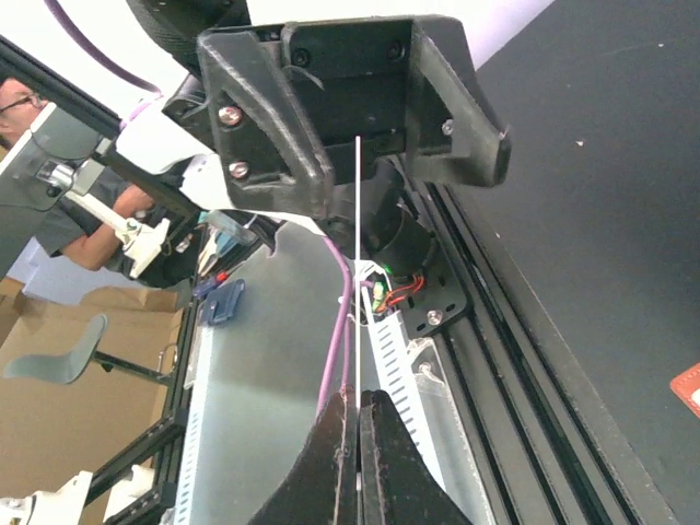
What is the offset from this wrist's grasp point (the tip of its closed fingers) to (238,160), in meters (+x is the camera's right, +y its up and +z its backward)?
(-0.045, 0.074, -0.073)

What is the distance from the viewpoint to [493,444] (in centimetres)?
32.1

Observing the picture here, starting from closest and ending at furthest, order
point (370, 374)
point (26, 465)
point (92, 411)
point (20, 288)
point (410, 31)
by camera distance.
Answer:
point (410, 31)
point (370, 374)
point (26, 465)
point (92, 411)
point (20, 288)

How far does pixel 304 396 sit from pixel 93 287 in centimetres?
344.2

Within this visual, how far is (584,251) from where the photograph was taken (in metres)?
0.346

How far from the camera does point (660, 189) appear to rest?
12.84 inches

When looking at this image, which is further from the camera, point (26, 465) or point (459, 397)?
point (26, 465)

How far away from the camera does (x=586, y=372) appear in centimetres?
30.0

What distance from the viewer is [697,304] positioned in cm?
27.2

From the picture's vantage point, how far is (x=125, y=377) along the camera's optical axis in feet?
9.268

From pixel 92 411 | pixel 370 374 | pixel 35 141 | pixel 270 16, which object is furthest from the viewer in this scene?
pixel 92 411

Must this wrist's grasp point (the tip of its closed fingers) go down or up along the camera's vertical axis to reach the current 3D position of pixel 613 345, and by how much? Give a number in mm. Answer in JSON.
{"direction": "down", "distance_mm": 23}

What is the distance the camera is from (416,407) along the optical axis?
383 millimetres

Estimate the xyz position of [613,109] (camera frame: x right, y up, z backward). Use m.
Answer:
(0.249, 0.143, -0.394)

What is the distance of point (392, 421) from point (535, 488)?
10.70 inches

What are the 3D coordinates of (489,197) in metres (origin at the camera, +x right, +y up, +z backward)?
(0.153, 0.071, -0.455)

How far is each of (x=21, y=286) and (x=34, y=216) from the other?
120.53 inches

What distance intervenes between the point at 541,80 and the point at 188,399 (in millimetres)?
701

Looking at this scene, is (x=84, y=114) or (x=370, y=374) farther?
(x=84, y=114)

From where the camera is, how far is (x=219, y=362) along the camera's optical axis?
2.333 ft

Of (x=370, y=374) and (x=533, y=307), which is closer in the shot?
(x=533, y=307)

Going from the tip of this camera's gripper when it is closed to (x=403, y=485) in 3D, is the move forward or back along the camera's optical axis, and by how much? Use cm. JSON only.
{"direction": "back", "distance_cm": 3.7}

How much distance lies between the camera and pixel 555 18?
52.6 cm

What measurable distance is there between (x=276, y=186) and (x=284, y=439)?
16.44 inches

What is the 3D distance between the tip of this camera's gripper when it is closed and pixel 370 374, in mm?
356

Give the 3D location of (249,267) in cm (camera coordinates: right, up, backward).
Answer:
(-18.2, -0.7, -81.5)

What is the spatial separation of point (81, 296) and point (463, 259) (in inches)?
144.04
